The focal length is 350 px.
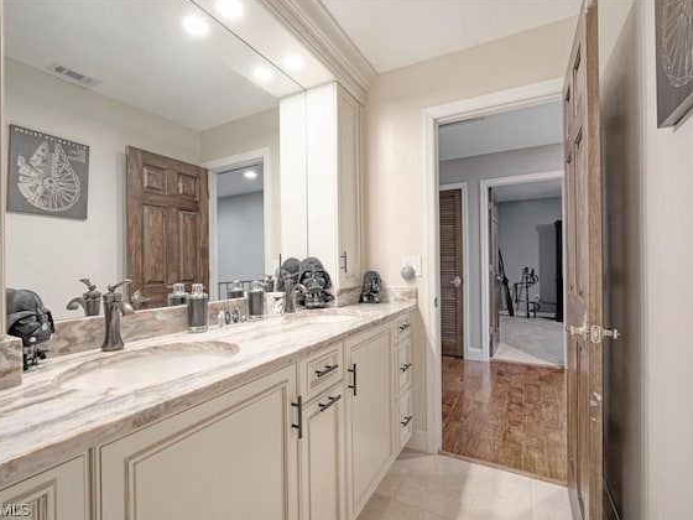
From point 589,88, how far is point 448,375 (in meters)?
2.98

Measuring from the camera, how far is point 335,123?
219cm

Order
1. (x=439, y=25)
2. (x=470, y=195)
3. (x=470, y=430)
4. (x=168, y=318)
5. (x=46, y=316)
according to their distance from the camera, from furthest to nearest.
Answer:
(x=470, y=195), (x=470, y=430), (x=439, y=25), (x=168, y=318), (x=46, y=316)

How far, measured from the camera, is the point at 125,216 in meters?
1.28

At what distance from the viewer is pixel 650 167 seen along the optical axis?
1.10m

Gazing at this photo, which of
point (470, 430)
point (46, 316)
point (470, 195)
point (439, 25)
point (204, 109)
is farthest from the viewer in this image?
point (470, 195)

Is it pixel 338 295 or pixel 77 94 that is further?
pixel 338 295

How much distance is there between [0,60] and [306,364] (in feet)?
3.64

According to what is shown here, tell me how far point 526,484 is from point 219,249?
78.6 inches

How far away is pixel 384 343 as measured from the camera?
178 centimetres

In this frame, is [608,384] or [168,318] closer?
[168,318]

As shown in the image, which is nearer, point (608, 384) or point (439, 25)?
point (608, 384)

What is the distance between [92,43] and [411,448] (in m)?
2.58

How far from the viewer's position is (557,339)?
205 inches

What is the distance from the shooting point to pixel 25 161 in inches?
39.2

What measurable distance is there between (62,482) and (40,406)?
20 cm

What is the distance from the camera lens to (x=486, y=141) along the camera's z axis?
12.2 feet

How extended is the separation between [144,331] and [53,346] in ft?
0.94

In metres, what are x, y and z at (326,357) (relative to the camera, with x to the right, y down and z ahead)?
(-0.08, 0.36, 1.27)

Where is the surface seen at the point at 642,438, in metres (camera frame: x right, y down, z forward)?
(1.00, 0.60, 1.19)

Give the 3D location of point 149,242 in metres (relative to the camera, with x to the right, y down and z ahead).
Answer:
(-0.78, -0.07, 1.36)

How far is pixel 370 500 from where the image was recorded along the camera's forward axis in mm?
1716

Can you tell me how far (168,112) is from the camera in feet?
4.80
